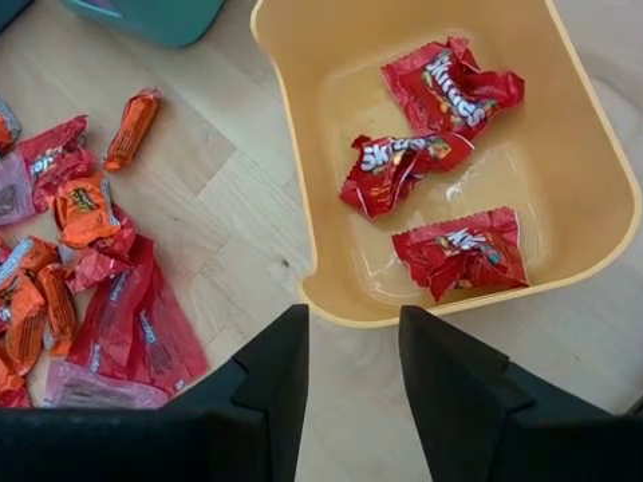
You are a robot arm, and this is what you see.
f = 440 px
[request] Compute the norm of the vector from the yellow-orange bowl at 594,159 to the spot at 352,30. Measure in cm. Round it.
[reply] 17 centimetres
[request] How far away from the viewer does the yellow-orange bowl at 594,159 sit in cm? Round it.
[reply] 19 centimetres
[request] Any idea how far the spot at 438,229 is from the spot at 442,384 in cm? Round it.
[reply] 18 centimetres
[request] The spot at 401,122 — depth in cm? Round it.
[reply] 28 centimetres
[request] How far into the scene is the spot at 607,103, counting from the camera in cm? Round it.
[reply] 25 centimetres
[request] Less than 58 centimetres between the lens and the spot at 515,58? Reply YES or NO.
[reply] YES
